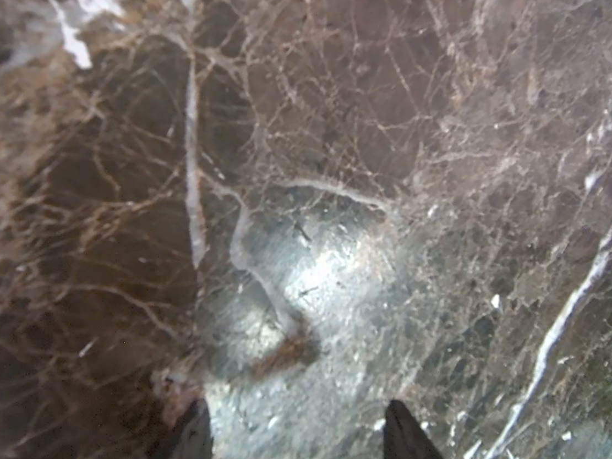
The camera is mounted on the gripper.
The distance between the lens and pixel (296,417) is 11.4 centimeters.
In this image, the depth of pixel (400,153) is roughly 11.2 centimeters.
Pixel (513,448) is at a depth of 17.2 centimeters.
From the camera's viewpoint, the closer of pixel (47,249) and pixel (359,372) is pixel (47,249).
